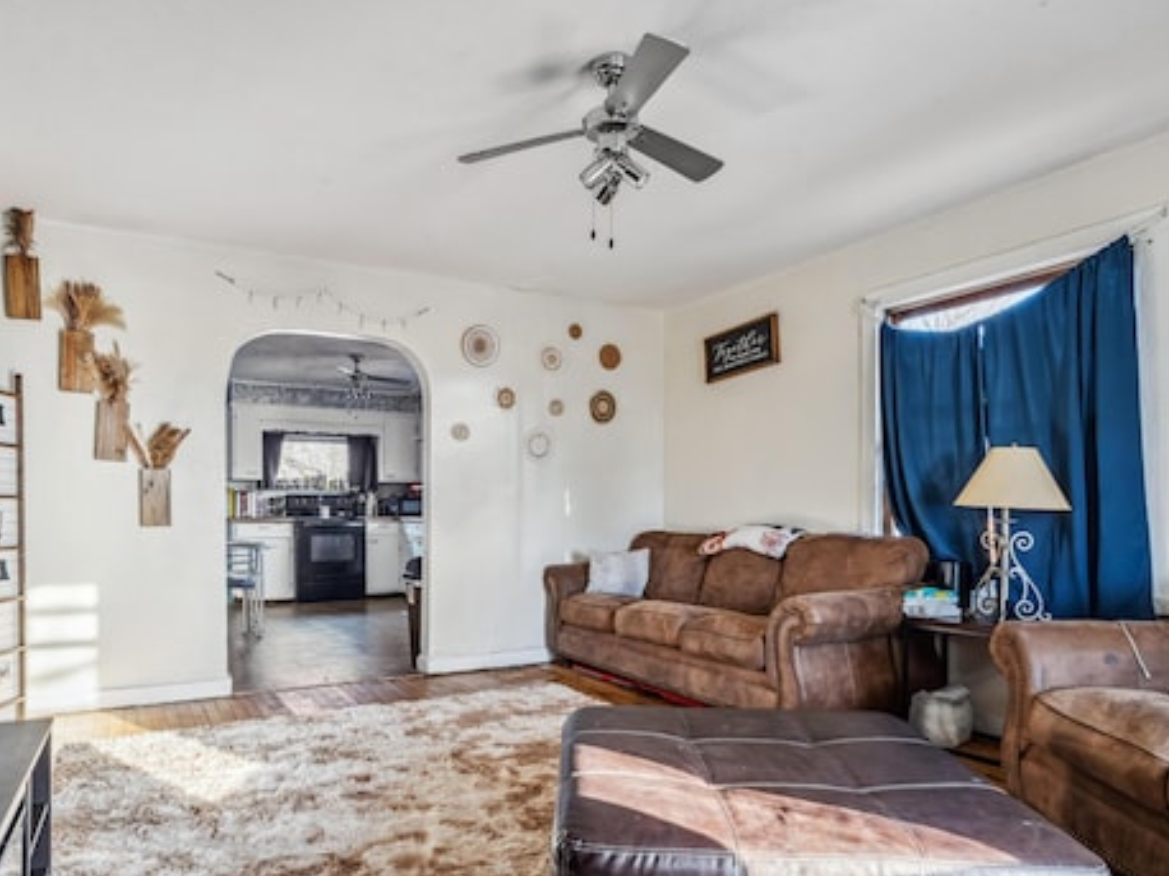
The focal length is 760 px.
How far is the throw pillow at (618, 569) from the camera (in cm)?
482.8
